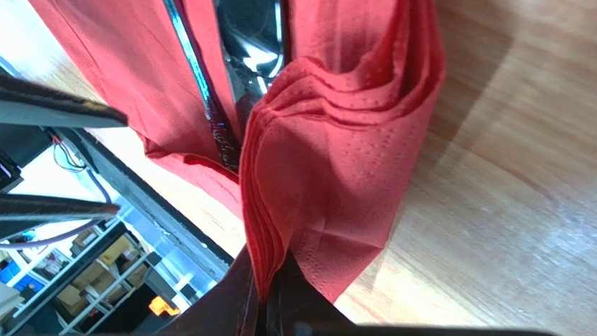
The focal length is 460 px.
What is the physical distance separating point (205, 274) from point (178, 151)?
14.41 inches

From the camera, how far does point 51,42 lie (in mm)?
260

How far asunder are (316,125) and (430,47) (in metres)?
0.029

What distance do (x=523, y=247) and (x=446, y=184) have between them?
19mm

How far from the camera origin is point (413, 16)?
6.7 cm

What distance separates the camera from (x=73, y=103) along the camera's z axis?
158mm

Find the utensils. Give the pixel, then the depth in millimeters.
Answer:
[238,17], 94 millimeters

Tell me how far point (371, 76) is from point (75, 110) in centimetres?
12.2

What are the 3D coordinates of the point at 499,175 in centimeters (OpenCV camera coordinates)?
(3.4, 0.1, 8.1)

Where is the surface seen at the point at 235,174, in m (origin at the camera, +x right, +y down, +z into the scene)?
(-0.022, 0.002, 0.162)

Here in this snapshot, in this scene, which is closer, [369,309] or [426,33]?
[426,33]

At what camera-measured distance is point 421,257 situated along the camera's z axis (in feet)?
0.405

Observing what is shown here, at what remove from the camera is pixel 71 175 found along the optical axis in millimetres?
580

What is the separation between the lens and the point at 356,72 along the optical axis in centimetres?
7.7

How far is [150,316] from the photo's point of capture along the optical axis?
4.110m

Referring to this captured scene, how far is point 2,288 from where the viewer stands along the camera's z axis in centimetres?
108.2

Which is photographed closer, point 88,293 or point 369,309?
point 369,309
